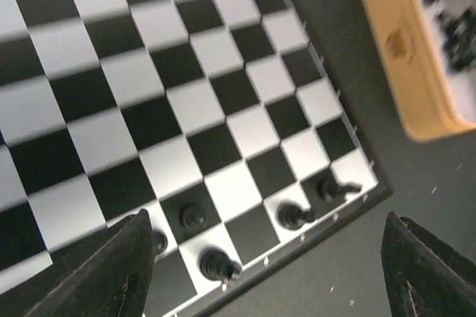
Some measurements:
The distance from the camera to the pawn @ (293,218) comes out to 10 inches.
The board @ (151,76) has a depth from the camera of 9 inches.
